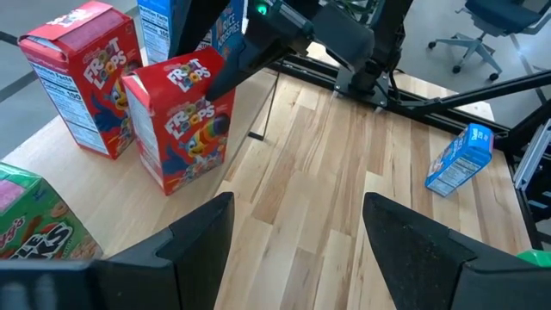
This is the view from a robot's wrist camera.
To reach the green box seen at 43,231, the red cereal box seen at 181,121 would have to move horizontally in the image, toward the left.
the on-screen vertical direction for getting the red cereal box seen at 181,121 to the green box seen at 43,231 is down
